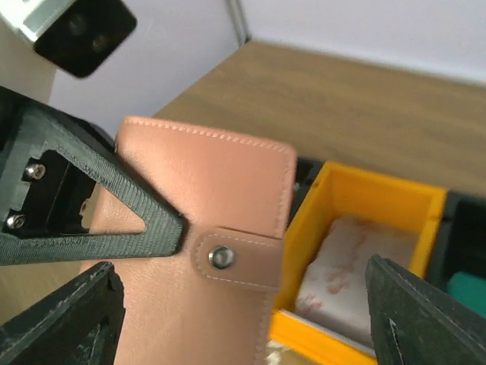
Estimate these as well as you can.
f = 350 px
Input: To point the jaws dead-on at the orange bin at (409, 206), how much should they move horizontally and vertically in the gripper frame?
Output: right by 16.5 centimeters, then down by 11.9 centimeters
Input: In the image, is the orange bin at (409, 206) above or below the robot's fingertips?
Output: above
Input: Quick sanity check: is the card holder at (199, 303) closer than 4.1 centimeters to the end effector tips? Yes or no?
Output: no
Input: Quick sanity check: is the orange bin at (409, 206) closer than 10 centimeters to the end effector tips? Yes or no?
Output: no
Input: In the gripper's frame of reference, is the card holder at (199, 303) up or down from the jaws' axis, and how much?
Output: down by 4.3 centimeters
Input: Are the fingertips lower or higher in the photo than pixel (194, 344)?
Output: higher
